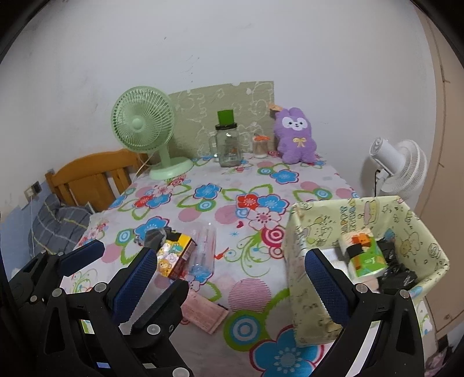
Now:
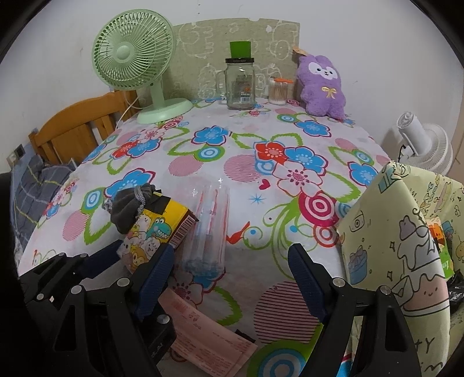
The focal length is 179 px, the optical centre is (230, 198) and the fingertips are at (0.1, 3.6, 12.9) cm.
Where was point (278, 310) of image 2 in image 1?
[243, 293]
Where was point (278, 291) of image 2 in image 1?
[243, 283]
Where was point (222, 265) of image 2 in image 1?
[211, 270]
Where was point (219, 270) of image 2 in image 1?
[210, 273]
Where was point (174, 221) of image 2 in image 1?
[184, 244]
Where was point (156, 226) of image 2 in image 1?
[174, 247]
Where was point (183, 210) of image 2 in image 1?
[189, 238]
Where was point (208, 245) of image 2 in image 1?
[204, 259]
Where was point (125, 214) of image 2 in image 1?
[154, 242]
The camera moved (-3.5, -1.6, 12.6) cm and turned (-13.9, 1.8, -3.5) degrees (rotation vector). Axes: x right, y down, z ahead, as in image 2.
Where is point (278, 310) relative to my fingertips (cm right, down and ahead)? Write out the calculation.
Same point in image 1: (243, 293)
Lens distortion: noticeable, but triangulation still works here
Without the rotation = (243, 293) rotated by (13.9, -1.8, 3.5) degrees = (232, 243)
Disparity in y = 243 - 310 = -67 px
Pixels from centre = 243 - 198 = 45 px
Depth = (focal length · move down - pixels from centre · move ahead) / disparity = (179 · (-1.6) - 45 · 12.6) / (-67) = (-286.4 - 567) / (-67) = -853.4 / (-67) = 12.7 cm
Right of the camera ≈ 4.1 cm
Down from the camera ≈ 9.5 cm
Offset = (right, down, depth) - fingertips = (4.1, 9.5, 12.7) - (0.1, 3.6, 12.9) = (4.0, 5.9, -0.2) cm
Is that point where the fingertips would close? no
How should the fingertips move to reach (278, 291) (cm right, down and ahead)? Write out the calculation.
Same point in image 1: (243, 283)
Lens distortion: noticeable, but triangulation still works here
Without the rotation = (243, 283) rotated by (13.9, -1.8, 3.5) degrees = (233, 235)
Disparity in y = 235 - 291 = -56 px
Pixels from centre = 235 - 198 = 37 px
Depth = (focal length · move down - pixels from centre · move ahead) / disparity = (179 · (-1.6) - 37 · 12.6) / (-56) = (-286.4 - 466.2) / (-56) = -752.6 / (-56) = 13.4 cm
Right of the camera ≈ 4.1 cm
Down from the camera ≈ 7.9 cm
Offset = (right, down, depth) - fingertips = (4.1, 7.9, 13.4) - (0.1, 3.6, 12.9) = (4.0, 4.3, 0.5) cm
Is that point where the fingertips would close? no
